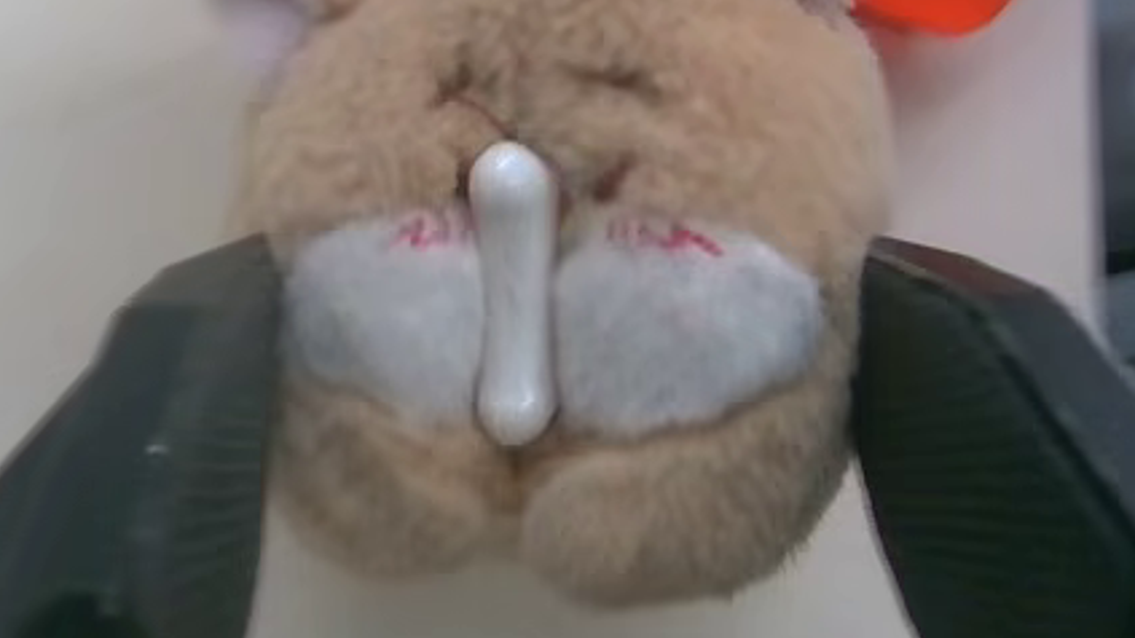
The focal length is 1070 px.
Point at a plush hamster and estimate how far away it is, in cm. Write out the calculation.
Location: (567, 172)
Edges: (284, 273), (885, 192)
Size in the image = √((885 - 284)² + (273 - 192)²) = 606 px
Physical size ≈ 5.5 cm
Depth = focal length × physical size / size in the image = 1070 × 5.5 / 606 = 9.7 cm
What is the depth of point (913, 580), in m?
0.083
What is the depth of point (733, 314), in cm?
8.5
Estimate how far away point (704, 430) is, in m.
0.087
